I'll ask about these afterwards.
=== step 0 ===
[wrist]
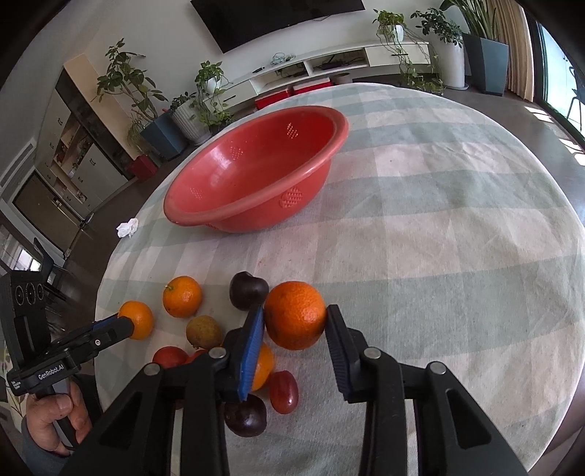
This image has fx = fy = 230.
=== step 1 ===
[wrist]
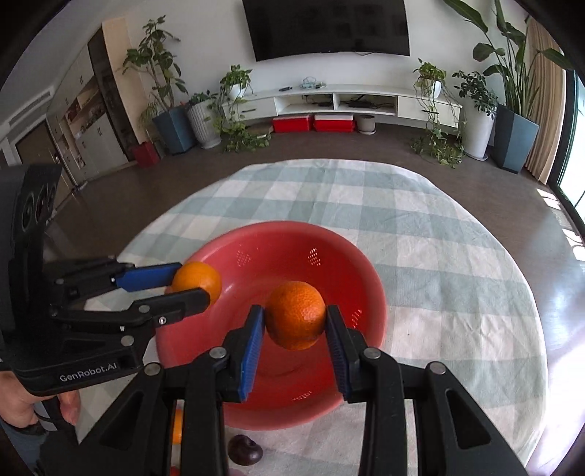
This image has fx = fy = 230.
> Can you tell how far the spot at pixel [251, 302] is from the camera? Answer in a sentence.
That's 9.4 inches.
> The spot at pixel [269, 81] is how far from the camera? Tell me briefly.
Roughly 65.1 inches.
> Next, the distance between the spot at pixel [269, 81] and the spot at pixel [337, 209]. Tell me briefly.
Around 82.0 inches.
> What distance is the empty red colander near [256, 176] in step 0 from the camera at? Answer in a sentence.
It's roughly 10.4 inches from the lens.
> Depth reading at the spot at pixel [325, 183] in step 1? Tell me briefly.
Looks like 14.8 inches.
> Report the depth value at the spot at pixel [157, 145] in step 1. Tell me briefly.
Approximately 84.4 inches.
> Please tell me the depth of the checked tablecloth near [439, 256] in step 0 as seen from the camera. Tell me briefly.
About 5.2 inches.
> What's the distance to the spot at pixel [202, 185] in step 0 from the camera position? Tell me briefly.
9.7 inches or so.
